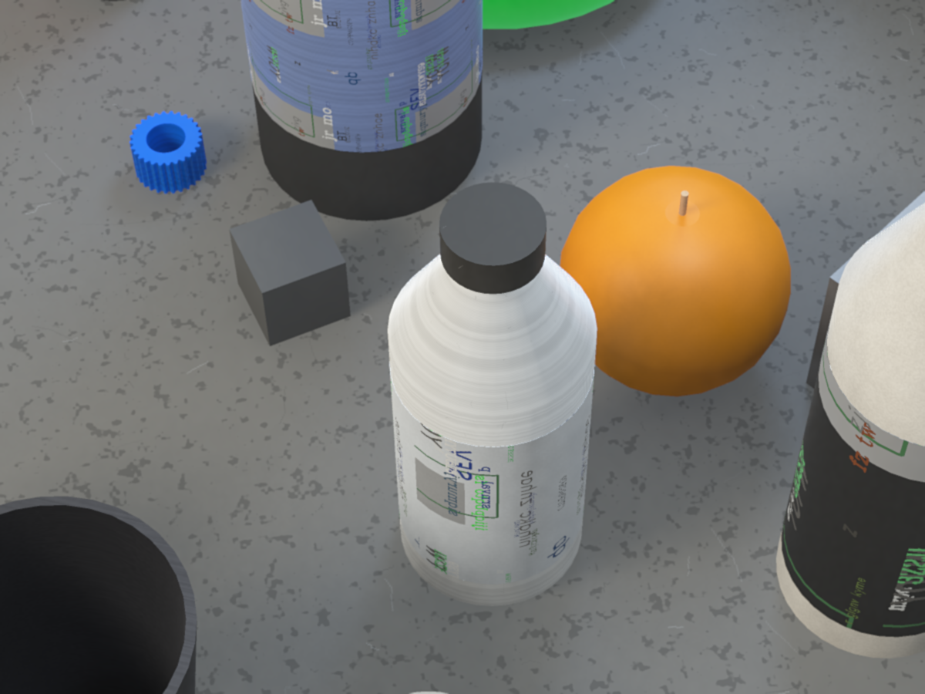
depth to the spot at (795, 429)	72.2 cm.
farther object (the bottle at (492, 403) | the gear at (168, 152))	The gear.
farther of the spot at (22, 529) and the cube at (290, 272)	The cube at (290, 272).
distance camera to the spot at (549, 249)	77.1 cm.
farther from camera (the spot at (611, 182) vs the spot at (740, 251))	The spot at (611, 182).
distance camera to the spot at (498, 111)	81.2 cm.
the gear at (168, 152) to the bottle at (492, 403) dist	26.4 cm.
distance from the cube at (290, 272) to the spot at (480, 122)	11.1 cm.
